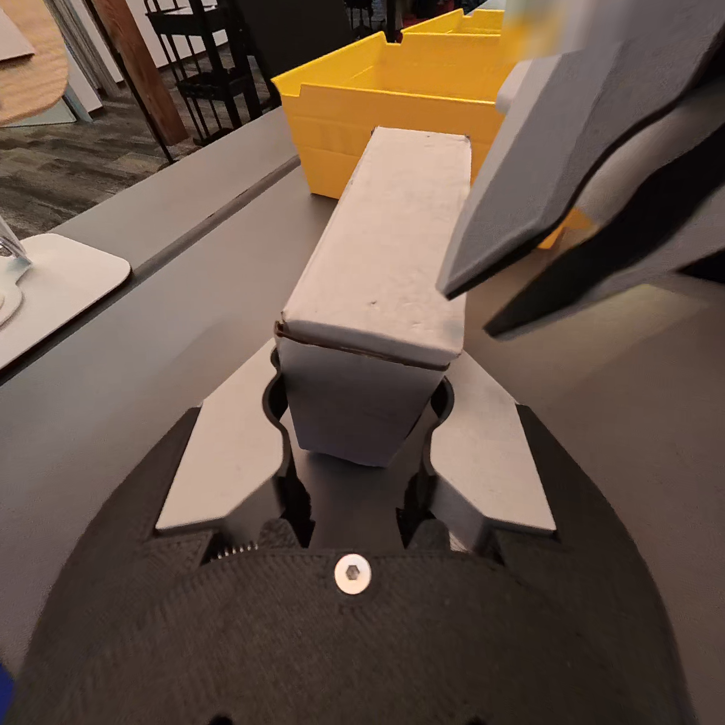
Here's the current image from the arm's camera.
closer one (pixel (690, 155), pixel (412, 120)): Pixel (690, 155).
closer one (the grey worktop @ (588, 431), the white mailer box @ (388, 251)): The white mailer box.
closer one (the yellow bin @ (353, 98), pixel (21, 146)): The yellow bin @ (353, 98).
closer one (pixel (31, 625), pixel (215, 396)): Pixel (215, 396).
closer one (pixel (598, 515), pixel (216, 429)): Pixel (598, 515).
